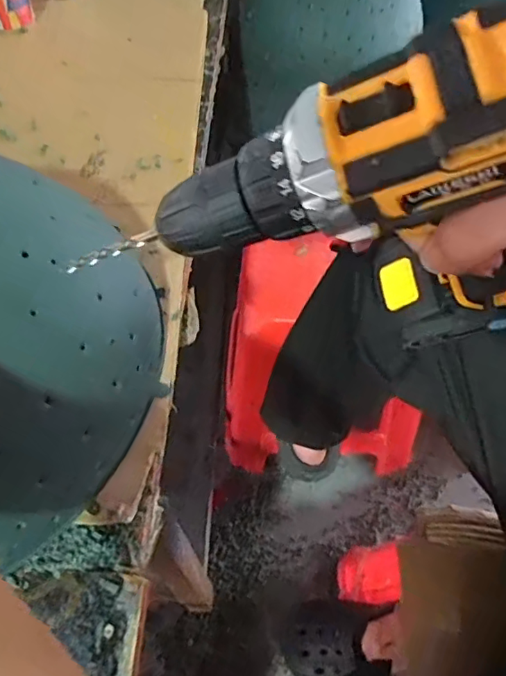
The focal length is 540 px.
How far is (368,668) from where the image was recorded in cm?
62.3

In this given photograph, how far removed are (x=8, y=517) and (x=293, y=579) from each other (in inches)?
31.93

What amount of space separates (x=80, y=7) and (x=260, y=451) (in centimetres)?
77.0

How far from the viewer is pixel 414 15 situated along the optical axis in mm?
797

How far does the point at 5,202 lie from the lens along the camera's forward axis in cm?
30.0

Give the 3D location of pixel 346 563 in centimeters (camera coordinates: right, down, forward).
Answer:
(16.7, 40.2, 100.0)

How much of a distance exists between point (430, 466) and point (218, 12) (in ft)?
2.92

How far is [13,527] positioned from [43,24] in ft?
2.05

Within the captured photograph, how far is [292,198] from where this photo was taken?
0.20 metres

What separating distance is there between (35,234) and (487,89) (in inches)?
9.40

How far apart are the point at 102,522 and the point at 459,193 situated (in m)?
0.27

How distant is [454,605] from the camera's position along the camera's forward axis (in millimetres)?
522

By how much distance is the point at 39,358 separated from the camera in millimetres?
280

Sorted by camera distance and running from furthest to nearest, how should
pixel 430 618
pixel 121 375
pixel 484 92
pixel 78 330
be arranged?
pixel 430 618, pixel 121 375, pixel 78 330, pixel 484 92

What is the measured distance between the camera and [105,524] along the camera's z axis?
0.33 m

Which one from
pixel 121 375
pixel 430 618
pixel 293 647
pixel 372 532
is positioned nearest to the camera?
pixel 121 375

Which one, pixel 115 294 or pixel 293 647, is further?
pixel 293 647

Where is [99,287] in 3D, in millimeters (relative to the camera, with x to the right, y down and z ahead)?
(-92, -30, 322)

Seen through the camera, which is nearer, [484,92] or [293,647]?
[484,92]

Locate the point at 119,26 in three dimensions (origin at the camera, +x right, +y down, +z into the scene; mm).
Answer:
(-168, -389, 649)

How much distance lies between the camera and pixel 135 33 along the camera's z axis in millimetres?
645

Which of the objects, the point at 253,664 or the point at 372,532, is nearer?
the point at 253,664

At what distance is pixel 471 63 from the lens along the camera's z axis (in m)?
0.17
